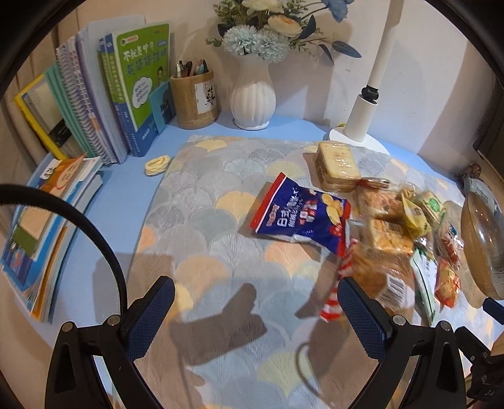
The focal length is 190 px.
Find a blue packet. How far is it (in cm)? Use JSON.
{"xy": [296, 213], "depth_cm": 21.3}
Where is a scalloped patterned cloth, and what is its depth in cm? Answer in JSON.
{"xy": [242, 338], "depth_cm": 17.2}
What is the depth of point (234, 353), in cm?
16.3
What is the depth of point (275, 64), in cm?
30.6
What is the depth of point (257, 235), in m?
0.236
